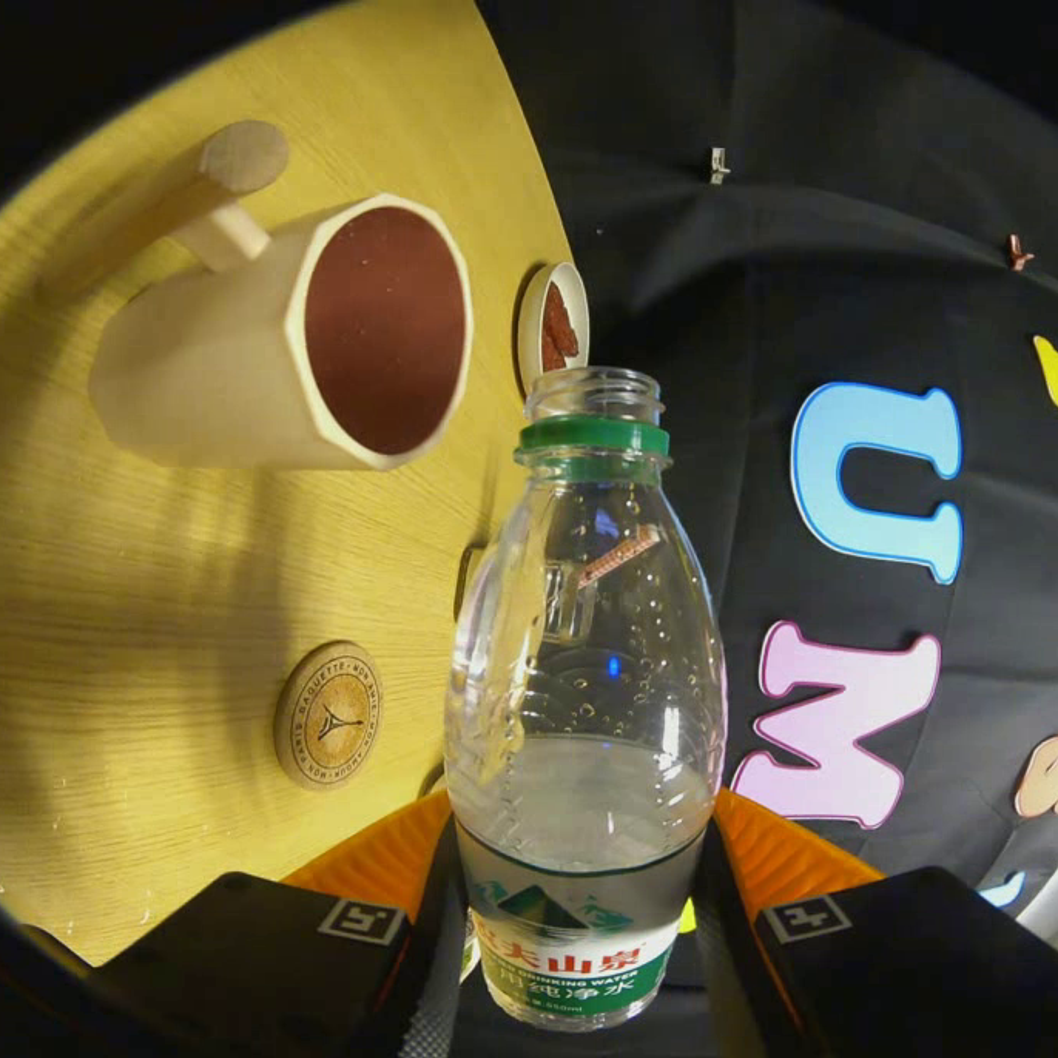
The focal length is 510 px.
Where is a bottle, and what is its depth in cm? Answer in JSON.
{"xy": [582, 745], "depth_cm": 8.8}
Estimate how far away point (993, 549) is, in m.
0.616
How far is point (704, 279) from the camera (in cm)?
74.3
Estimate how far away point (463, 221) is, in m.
0.319
